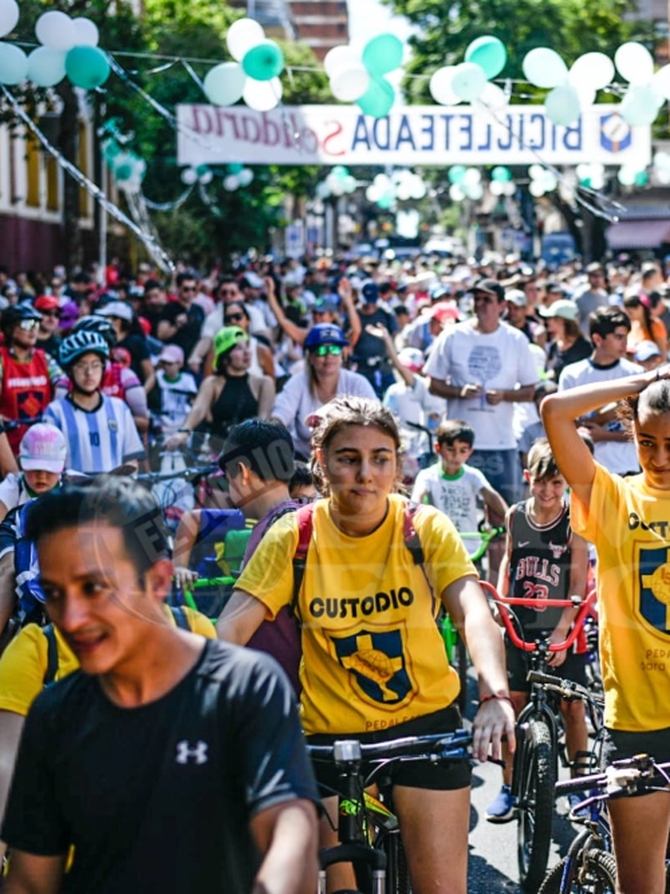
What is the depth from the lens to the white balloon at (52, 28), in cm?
1146.9
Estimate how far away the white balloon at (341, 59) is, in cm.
1318.8
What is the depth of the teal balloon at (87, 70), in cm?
1146.1
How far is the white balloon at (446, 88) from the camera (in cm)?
1378.5
